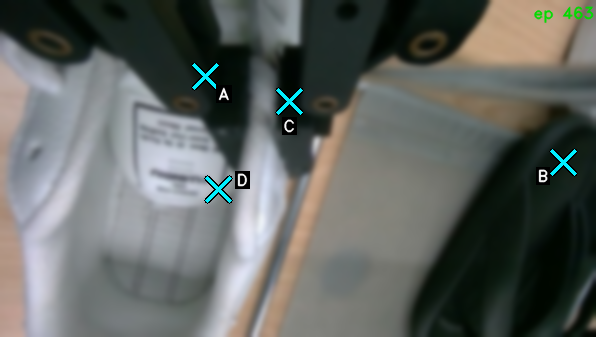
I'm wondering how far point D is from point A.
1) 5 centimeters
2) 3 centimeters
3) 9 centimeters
3
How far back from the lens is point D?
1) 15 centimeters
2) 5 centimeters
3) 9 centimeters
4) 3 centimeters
1
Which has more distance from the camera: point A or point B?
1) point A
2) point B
2
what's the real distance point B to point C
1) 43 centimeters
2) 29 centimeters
2
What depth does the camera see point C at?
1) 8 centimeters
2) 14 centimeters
1
